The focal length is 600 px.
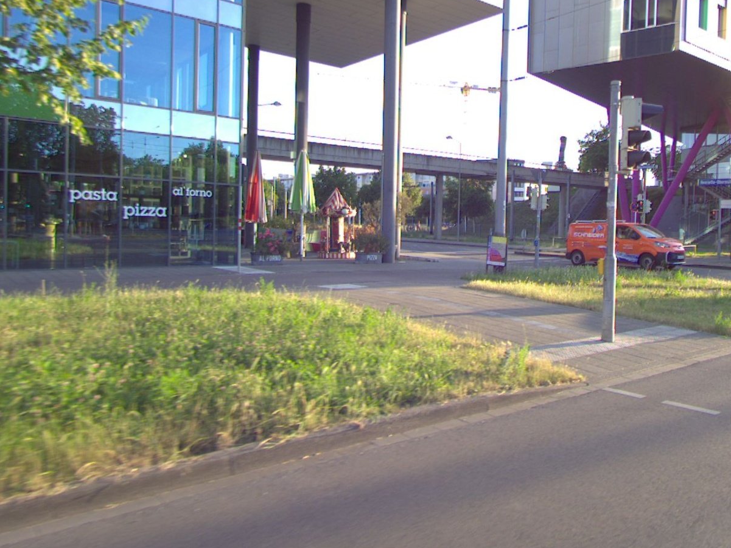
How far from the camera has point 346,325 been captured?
24.4ft

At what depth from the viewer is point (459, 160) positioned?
53.6 m

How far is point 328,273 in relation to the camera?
1618 cm

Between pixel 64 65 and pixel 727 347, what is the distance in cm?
869

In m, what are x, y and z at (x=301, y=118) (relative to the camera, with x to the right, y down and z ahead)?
(-2.78, -6.57, 26.22)

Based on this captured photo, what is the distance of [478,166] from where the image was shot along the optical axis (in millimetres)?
54972

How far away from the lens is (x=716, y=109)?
51098mm

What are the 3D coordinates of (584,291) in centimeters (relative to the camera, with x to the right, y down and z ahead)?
(445, 35, 1212)

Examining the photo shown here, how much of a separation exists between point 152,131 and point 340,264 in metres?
6.84

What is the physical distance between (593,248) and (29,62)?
23057 mm

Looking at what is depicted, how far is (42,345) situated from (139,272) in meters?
9.50

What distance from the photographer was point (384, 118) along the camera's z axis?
22.8 m

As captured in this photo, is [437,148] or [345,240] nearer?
[345,240]

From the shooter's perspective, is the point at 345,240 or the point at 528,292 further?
the point at 345,240

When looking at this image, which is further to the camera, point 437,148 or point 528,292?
point 437,148

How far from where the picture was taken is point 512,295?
11699 millimetres

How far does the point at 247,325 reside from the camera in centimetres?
630

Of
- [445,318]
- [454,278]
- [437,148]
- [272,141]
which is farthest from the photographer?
[437,148]

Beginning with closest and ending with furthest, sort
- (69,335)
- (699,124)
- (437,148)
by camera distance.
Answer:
(69,335)
(437,148)
(699,124)

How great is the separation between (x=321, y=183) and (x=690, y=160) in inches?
1512

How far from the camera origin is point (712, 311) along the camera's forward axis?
34.1 ft

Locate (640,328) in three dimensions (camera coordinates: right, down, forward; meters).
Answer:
(4.18, 0.79, 9.00)

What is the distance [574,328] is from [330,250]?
1770cm
